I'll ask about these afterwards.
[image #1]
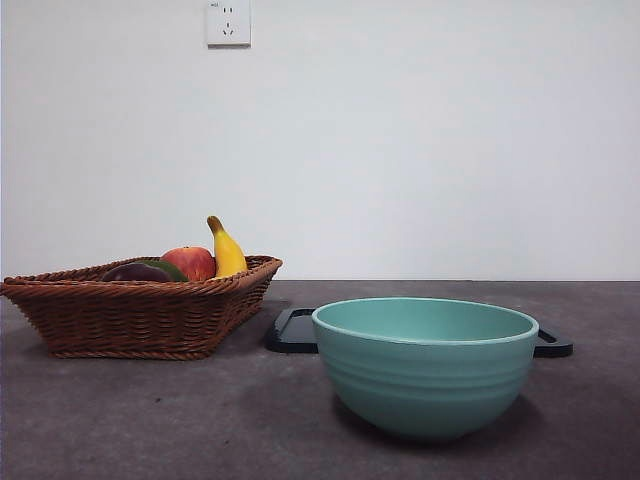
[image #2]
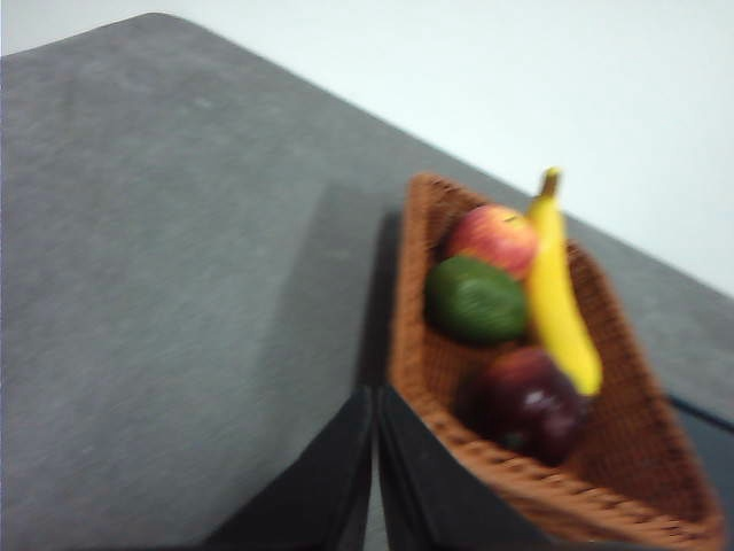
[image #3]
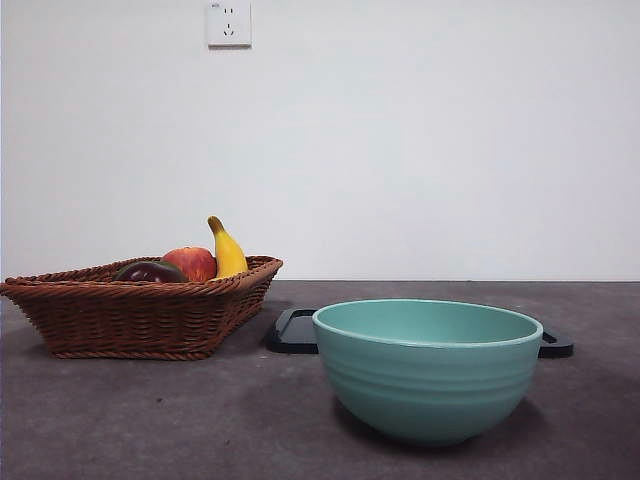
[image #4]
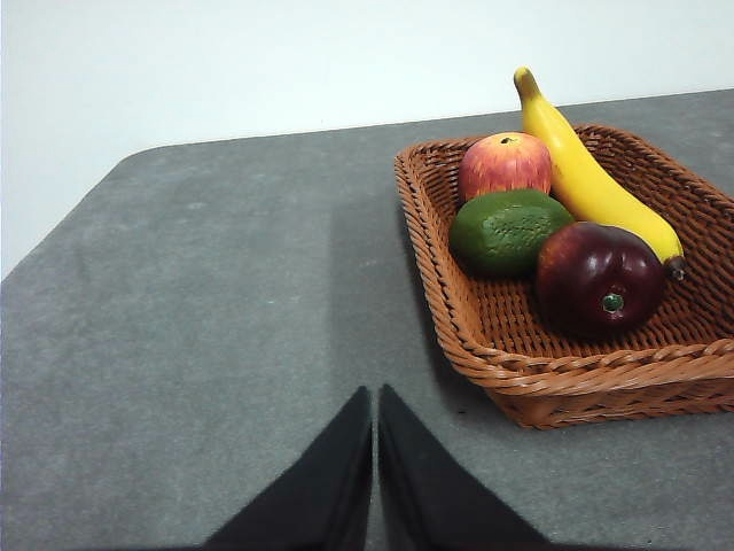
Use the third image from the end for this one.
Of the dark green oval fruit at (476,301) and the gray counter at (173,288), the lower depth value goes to the gray counter.
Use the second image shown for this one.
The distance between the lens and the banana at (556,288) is 40 centimetres.
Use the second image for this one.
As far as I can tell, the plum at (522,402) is 29 centimetres from the camera.
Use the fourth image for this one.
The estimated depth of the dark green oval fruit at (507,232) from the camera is 32 centimetres.
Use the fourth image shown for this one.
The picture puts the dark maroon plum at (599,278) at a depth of 27 centimetres.
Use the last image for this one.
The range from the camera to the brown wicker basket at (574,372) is 21 centimetres.
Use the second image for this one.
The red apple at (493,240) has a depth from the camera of 39 centimetres.
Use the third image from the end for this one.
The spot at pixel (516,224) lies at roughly 40 centimetres from the camera.
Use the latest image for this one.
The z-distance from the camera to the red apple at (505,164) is 37 centimetres.
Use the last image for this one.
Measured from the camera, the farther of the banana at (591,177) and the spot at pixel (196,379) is the banana at (591,177).
